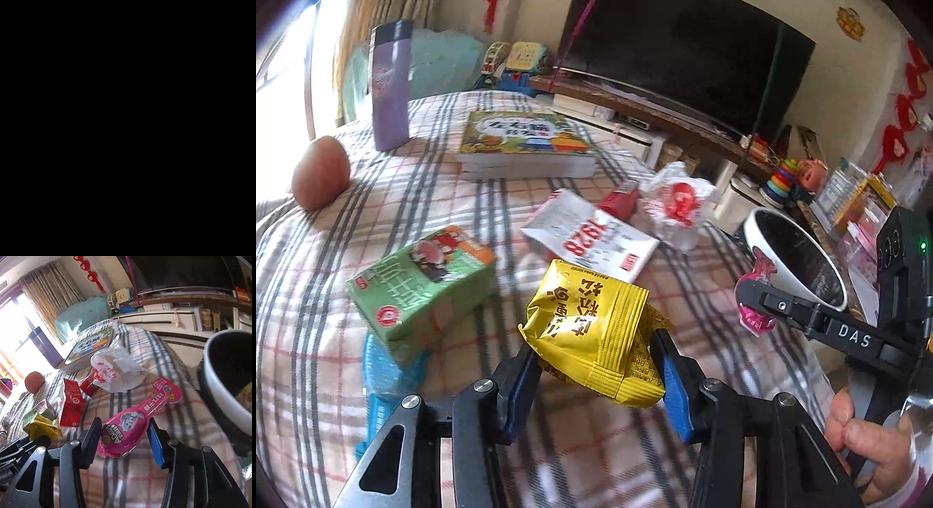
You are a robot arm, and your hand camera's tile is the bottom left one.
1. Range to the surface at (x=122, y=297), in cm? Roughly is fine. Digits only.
124
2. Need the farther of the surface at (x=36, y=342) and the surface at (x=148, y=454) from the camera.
surface at (x=36, y=342)
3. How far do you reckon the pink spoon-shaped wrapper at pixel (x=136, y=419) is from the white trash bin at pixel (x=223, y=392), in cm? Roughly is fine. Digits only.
10
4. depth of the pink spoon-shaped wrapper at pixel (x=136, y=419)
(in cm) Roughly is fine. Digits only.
11
